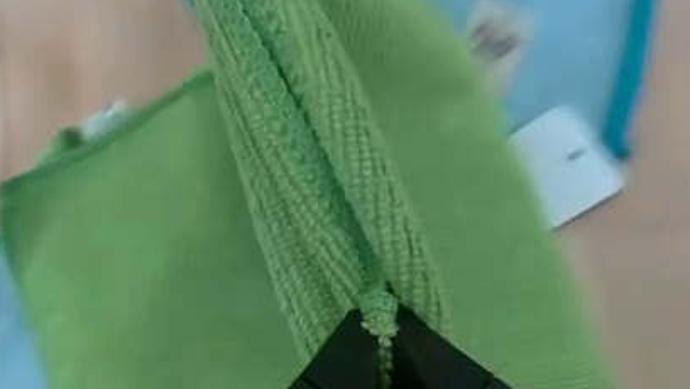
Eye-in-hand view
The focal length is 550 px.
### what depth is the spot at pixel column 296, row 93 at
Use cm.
Maybe 11.9 centimetres.

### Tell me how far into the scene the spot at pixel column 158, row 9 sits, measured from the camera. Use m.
It's 0.273 metres away.

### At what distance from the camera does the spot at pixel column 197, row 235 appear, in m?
About 0.191 metres.

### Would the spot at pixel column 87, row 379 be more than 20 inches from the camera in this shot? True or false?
false

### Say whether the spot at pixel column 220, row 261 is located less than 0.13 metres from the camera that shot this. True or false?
false

